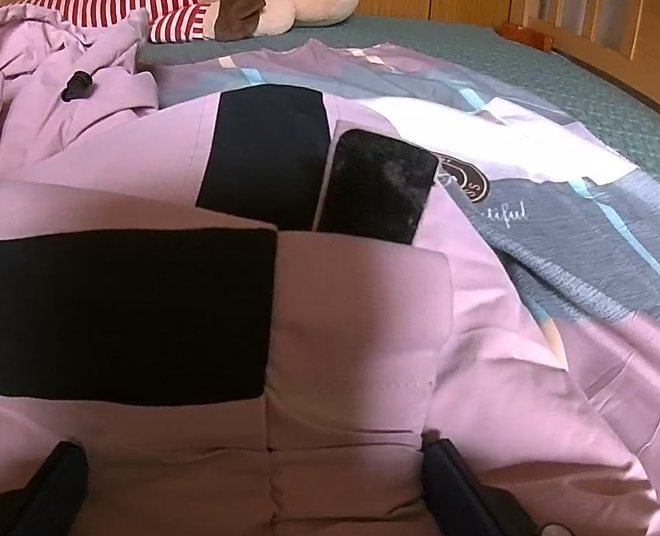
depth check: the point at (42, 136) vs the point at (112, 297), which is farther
the point at (42, 136)
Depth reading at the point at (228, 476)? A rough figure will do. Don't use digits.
four inches
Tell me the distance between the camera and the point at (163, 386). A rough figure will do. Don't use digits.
four inches
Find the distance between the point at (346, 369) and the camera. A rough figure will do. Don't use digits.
four inches
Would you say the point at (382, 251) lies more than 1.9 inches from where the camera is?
yes
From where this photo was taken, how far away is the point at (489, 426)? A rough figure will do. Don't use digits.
four inches
